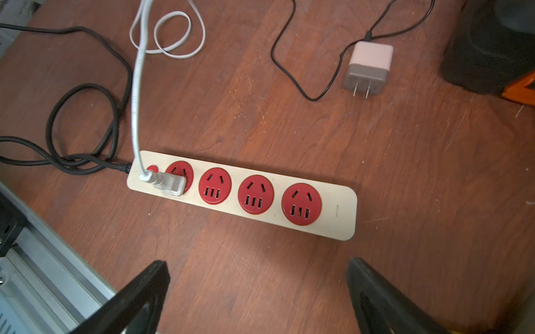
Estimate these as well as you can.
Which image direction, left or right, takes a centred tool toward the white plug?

left

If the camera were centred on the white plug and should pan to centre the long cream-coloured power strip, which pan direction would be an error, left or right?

left

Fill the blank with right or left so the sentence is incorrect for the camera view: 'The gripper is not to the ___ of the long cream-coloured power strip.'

left

